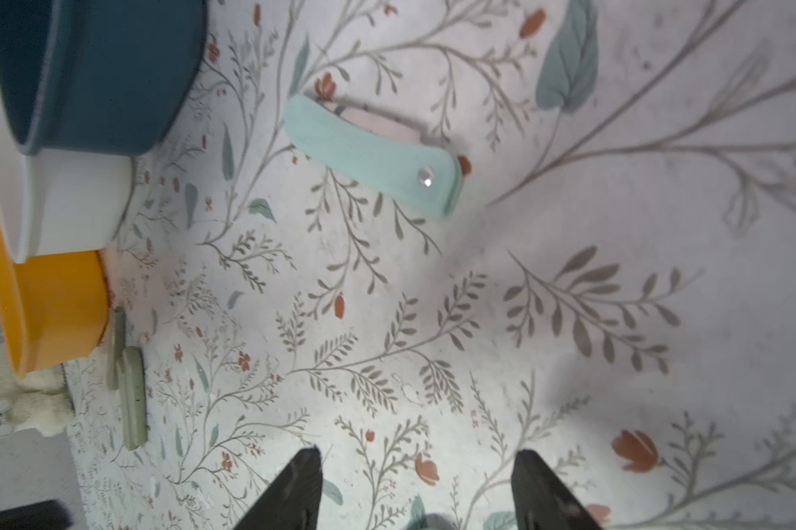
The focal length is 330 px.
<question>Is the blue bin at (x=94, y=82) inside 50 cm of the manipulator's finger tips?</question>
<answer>Yes</answer>
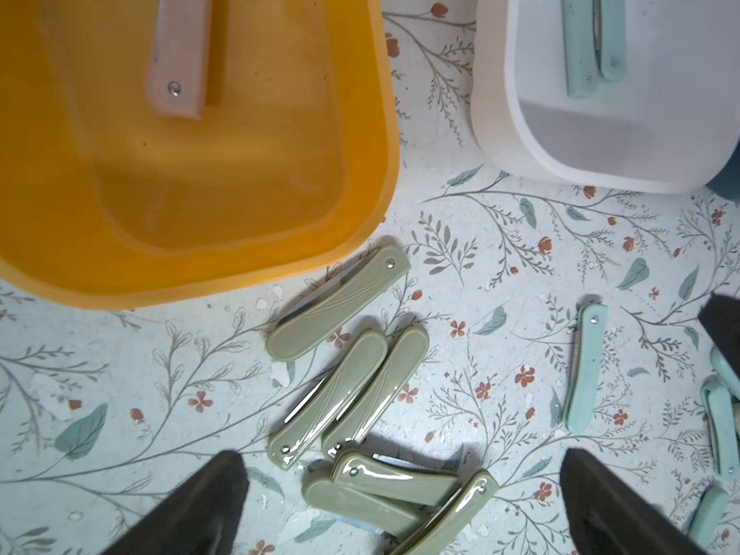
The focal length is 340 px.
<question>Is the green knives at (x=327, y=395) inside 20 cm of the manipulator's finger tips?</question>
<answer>Yes</answer>
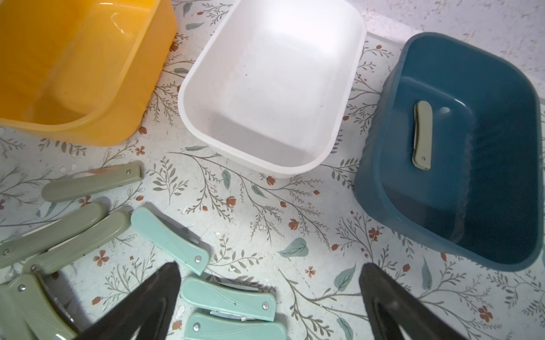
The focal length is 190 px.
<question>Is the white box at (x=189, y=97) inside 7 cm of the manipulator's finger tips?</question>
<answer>No</answer>
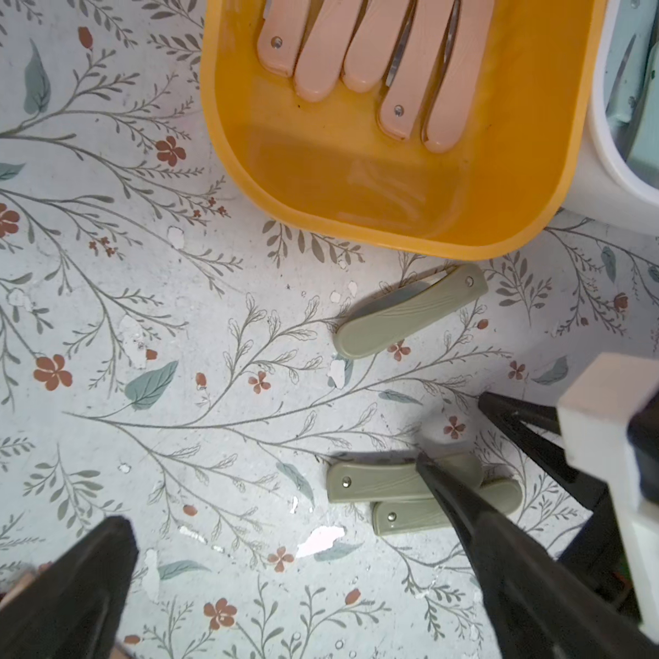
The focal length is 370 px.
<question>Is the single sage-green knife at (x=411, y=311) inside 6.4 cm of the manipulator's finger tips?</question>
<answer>No</answer>
